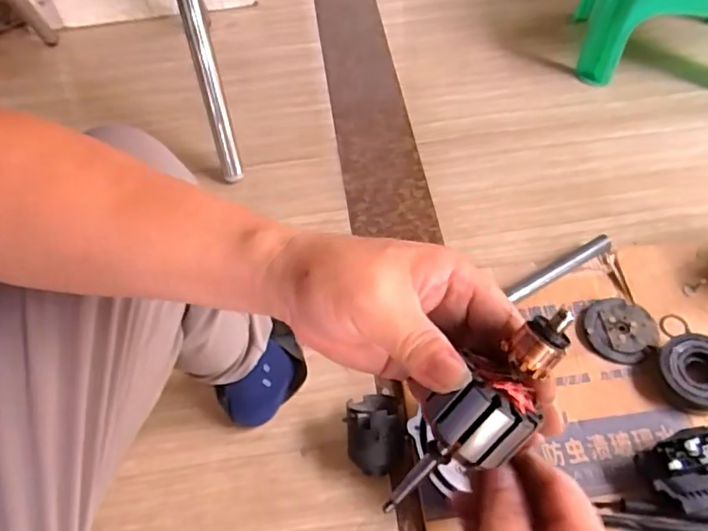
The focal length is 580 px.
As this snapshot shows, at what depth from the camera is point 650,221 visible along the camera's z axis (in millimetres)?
991

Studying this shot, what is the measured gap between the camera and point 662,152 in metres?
1.097

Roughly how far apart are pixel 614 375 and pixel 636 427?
0.250ft

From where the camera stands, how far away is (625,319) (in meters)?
0.838

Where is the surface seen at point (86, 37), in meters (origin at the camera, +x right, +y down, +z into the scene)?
(-0.644, -0.550, 1.428)

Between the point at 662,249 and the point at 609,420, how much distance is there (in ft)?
1.128

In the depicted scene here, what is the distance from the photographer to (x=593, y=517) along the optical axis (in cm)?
25.1

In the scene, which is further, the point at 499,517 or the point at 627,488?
the point at 627,488

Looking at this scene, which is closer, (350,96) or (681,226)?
(681,226)

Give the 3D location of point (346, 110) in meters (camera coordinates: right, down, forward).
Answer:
(-0.016, -0.323, 1.214)

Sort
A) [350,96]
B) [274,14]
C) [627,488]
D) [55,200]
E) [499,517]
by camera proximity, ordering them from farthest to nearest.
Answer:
[274,14] → [350,96] → [627,488] → [55,200] → [499,517]

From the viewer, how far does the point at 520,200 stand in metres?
1.055

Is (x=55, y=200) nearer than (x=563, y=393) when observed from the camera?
Yes

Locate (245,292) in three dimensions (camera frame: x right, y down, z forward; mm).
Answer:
(-58, 15, 314)

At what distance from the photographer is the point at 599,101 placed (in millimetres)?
1194

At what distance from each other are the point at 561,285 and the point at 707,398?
0.250 metres

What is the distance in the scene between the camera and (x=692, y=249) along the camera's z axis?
3.090 feet

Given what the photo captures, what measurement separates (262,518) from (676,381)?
1.860ft

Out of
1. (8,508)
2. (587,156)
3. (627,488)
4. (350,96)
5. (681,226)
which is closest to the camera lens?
(8,508)

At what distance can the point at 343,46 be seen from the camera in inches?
54.58

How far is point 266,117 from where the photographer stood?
47.73 inches

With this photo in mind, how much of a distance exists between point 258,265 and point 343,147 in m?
0.870

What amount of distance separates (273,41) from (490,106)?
0.546 m
